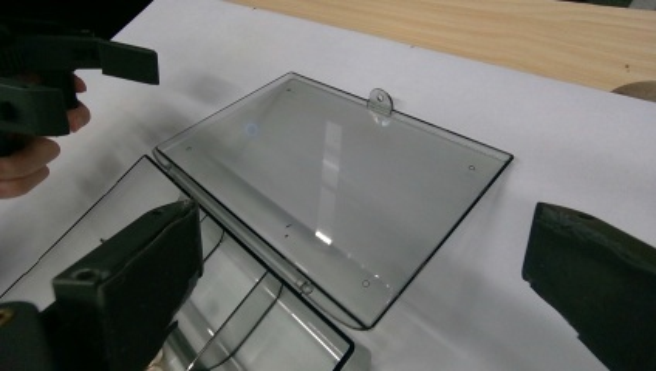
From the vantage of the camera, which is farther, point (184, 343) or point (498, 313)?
point (184, 343)

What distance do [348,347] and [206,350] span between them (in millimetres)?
80

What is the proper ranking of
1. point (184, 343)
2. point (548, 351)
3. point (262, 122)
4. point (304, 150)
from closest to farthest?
point (548, 351), point (184, 343), point (304, 150), point (262, 122)

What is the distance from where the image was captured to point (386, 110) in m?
0.229

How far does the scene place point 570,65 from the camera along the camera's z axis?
0.225 meters

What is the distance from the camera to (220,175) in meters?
0.249

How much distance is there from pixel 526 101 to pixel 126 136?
33.4 centimetres

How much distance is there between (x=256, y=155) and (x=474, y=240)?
0.157m

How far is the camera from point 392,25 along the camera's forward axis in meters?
0.305

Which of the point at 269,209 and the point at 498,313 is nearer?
the point at 498,313

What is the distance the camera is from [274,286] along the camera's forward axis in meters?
0.187

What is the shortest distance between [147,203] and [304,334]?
0.166m

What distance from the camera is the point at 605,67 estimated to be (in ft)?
0.708

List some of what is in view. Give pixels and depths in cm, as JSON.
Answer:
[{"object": "lid", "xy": [333, 186], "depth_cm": 21.1}]

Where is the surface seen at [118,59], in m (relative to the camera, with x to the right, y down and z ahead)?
(-0.150, -0.090, 0.239)

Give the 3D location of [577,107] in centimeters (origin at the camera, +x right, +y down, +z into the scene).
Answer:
(13.8, -4.3, 18.4)

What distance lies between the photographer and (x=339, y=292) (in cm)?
17.5

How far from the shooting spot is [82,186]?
30.4cm
